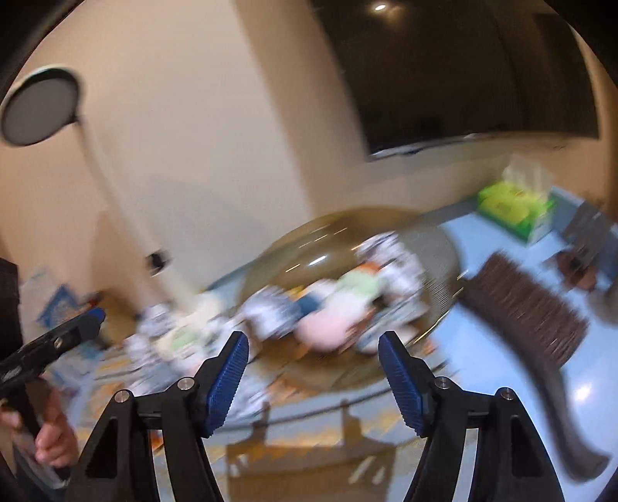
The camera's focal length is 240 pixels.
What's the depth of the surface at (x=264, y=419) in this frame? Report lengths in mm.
About 215 millimetres
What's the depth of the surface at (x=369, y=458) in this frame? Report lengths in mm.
About 155 millimetres
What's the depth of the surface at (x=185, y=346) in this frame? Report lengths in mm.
About 290 millimetres
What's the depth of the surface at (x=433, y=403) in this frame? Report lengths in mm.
About 62 millimetres
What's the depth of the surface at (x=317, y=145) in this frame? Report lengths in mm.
About 337 millimetres
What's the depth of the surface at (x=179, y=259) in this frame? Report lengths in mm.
About 409 millimetres
